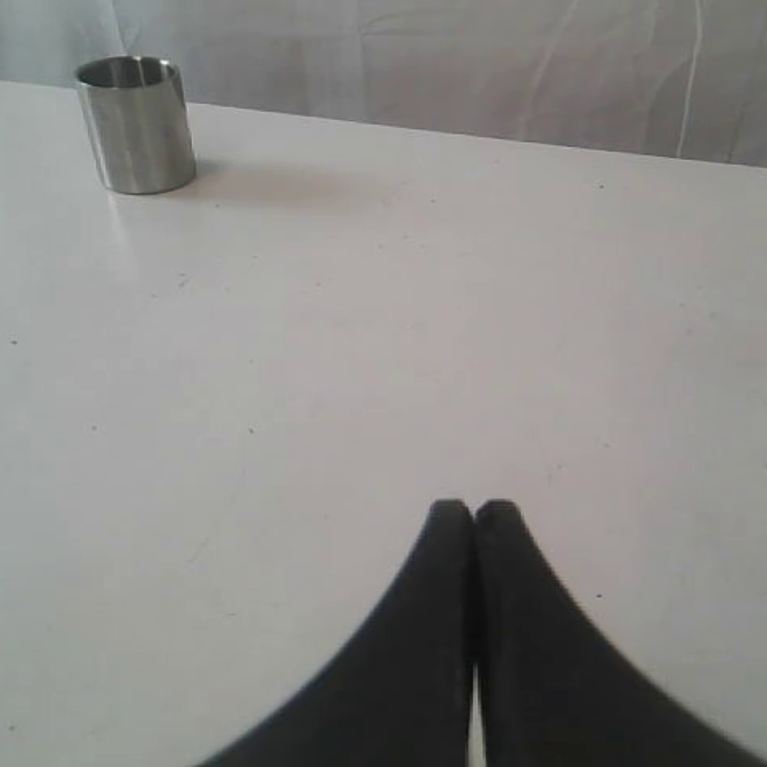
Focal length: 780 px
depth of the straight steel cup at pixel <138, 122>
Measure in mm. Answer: around 568 mm
